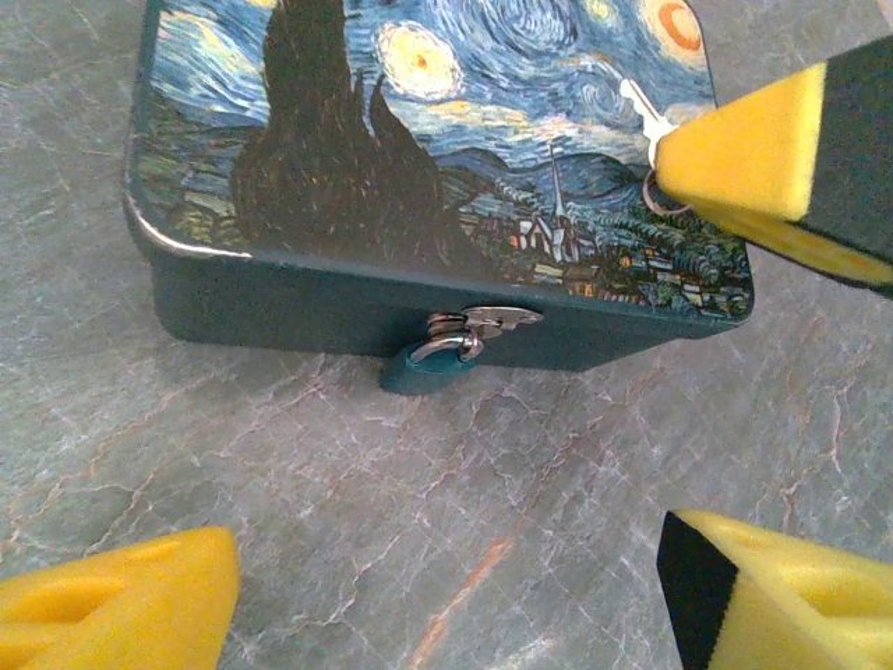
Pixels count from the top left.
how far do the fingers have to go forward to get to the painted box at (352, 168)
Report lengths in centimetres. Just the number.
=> 6
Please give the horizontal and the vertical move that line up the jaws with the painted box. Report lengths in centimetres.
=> 2 left; 5 up
